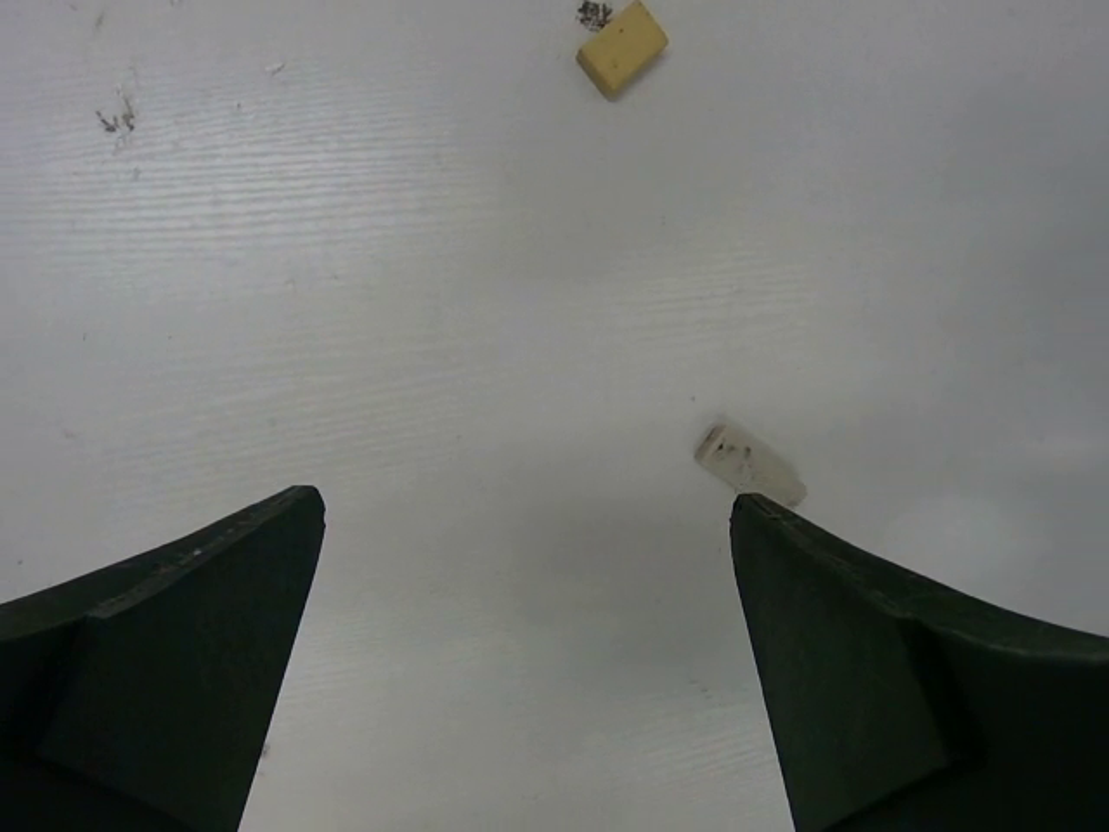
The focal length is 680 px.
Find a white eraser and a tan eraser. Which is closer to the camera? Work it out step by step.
White eraser: pixel (730, 451), depth ~ 31.2 cm
Tan eraser: pixel (621, 51), depth ~ 27.8 cm
Comparison: 27.8 < 31.2
Answer: tan eraser
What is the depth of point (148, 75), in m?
0.26
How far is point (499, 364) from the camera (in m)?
0.30
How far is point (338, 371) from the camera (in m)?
0.29
